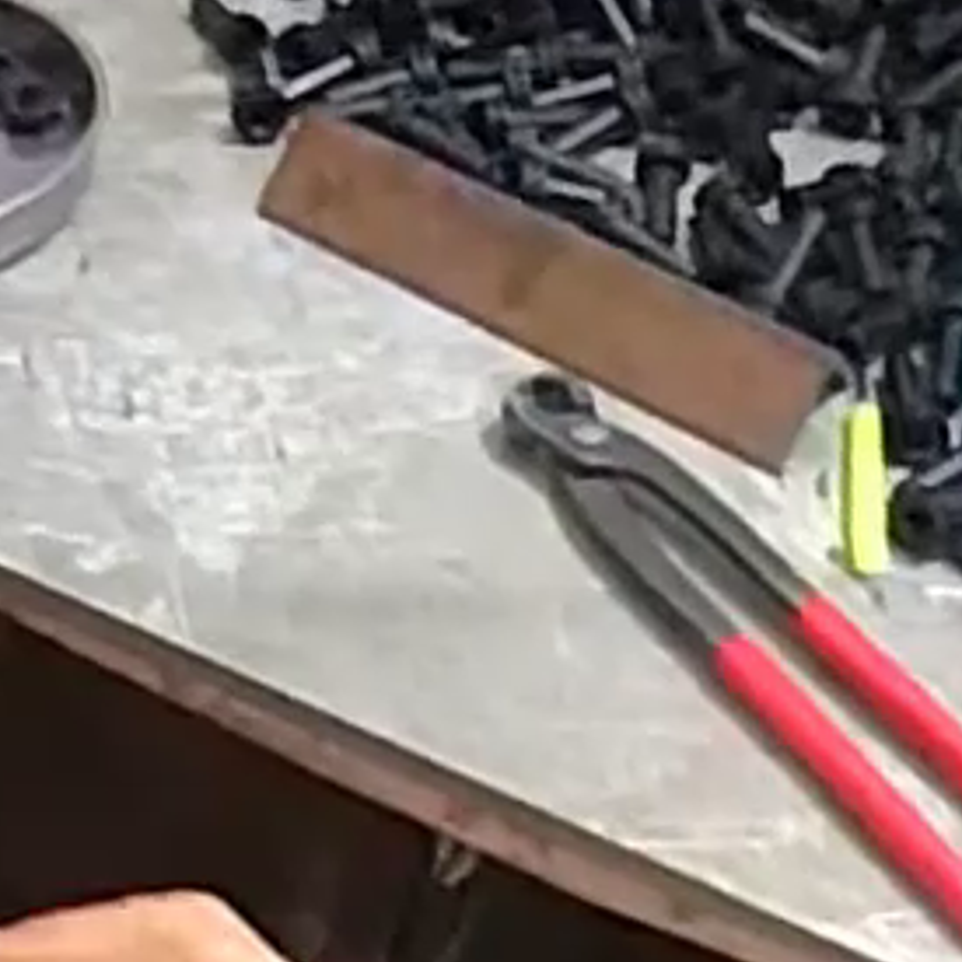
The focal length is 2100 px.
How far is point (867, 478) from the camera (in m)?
0.567
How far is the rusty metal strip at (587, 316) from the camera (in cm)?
61.9
